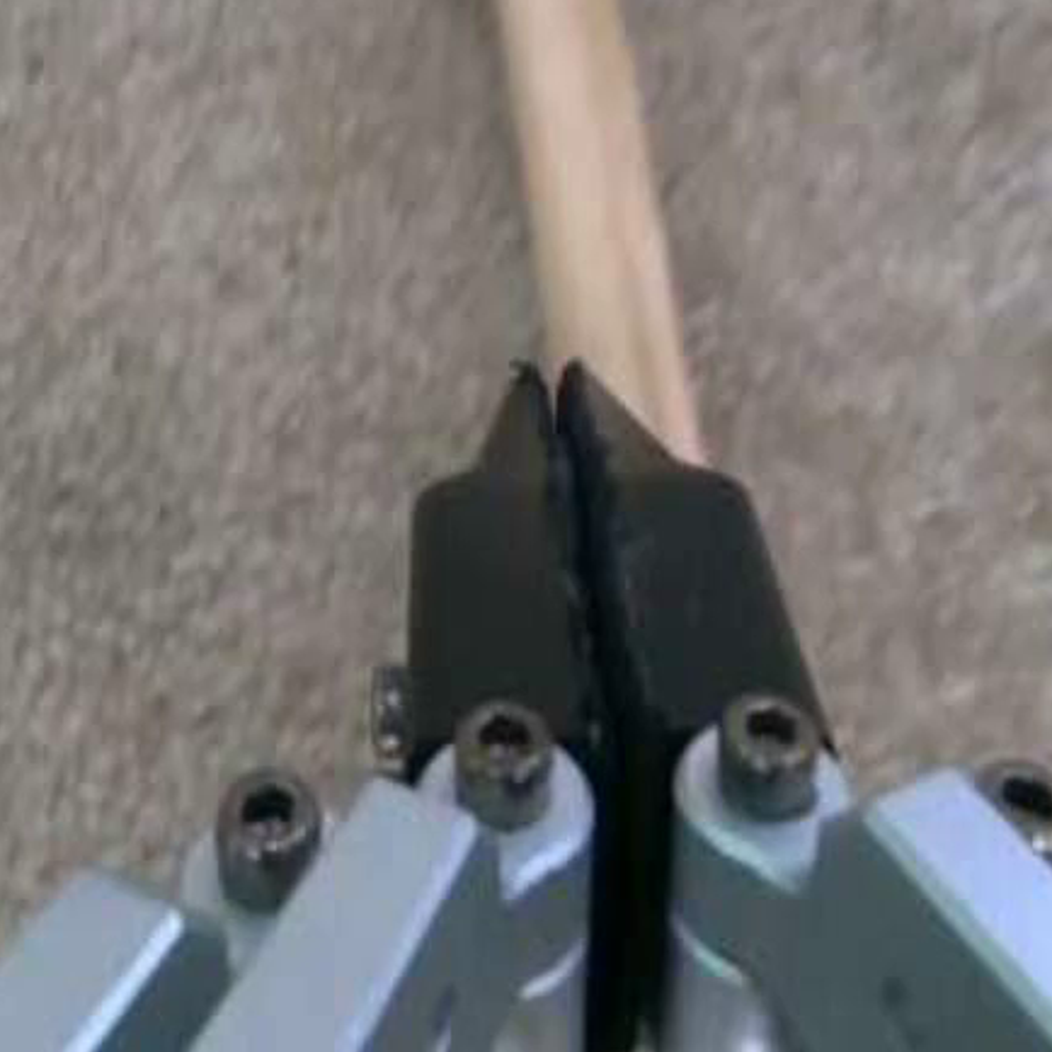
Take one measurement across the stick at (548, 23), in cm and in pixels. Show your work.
Real size ≈ 1.5 cm
Opposite edges: (498, 32), (620, 11)
Size in the image = √((620 − 498)² + (32 − 11)²) = 124 px
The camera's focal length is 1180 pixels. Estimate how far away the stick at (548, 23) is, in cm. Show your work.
Depth = focal length × real size / size in the image = 1180 × 1.5 / 124 = 14.3 cm
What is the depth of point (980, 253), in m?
0.163
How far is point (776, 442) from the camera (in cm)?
16.0
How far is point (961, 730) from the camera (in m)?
0.160
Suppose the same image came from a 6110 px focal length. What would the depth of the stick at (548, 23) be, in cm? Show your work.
Depth = focal length × real size / size in the image = 6110 × 1.5 / 124 = 73.9 cm
